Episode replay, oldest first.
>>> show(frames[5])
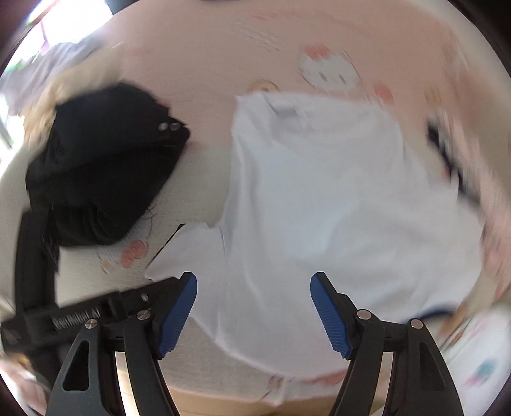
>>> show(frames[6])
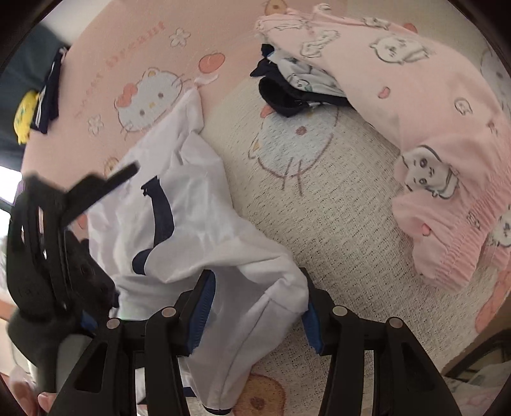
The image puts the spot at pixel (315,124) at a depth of 0.164 m.
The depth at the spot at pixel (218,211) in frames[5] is 0.255 m.
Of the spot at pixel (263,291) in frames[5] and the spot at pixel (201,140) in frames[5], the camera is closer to the spot at pixel (263,291) in frames[5].
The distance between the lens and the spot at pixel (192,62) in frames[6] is 0.338 m.
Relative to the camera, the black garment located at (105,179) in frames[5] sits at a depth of 0.198 m.
